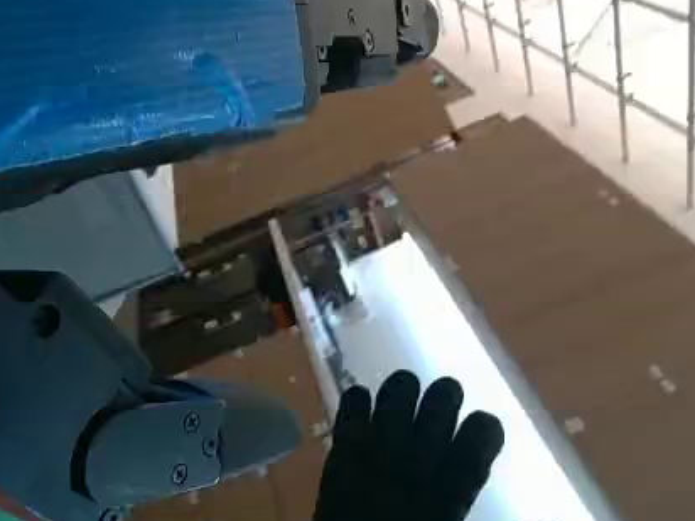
What is the distance between the camera and point x=464, y=312? 8.7 feet
What's the distance to point x=582, y=258 from the camera position? 8.7 feet
From the camera's viewpoint, is point x=544, y=333 closer in than point x=554, y=42? Return a boolean. true
point x=518, y=430 or point x=385, y=177 nearer to camera point x=518, y=430
the depth at point x=500, y=236? 9.4 feet
How far would I have to move to get from point x=464, y=312 to point x=554, y=42 in a straight line? 6.9 feet
